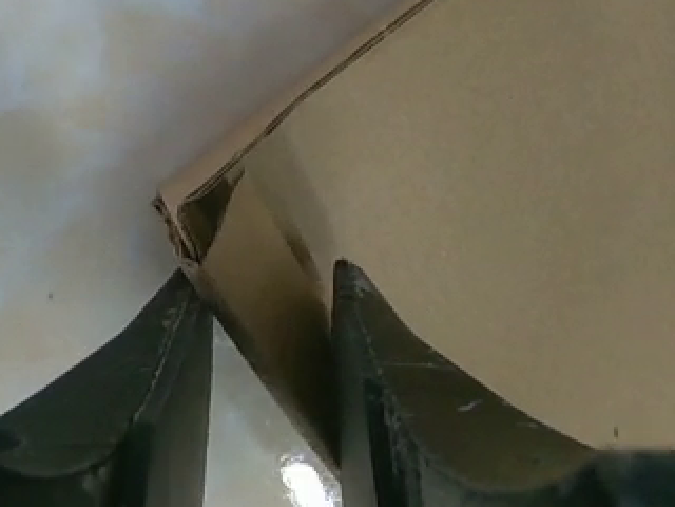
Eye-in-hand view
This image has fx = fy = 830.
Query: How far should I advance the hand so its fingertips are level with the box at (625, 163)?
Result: About 3.1 cm.
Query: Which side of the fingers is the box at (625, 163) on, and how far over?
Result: 7.2 cm to the right.
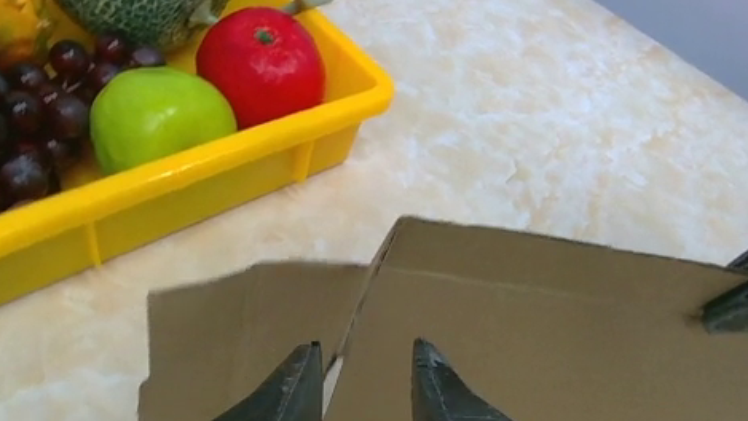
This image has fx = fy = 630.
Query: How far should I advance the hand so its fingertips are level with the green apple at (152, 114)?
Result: About 16.8 cm.
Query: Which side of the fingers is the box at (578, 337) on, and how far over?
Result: 6.7 cm to the right.
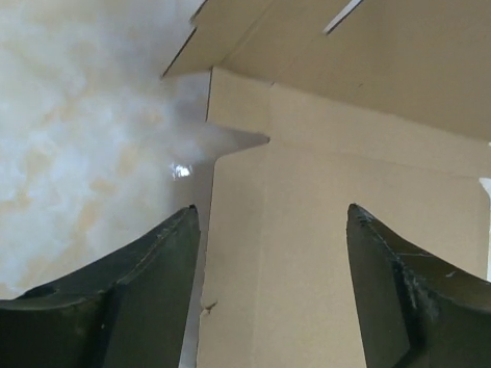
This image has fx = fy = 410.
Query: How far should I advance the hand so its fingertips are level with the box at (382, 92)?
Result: About 9.9 cm.
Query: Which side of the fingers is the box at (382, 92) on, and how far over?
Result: 6.3 cm to the right.
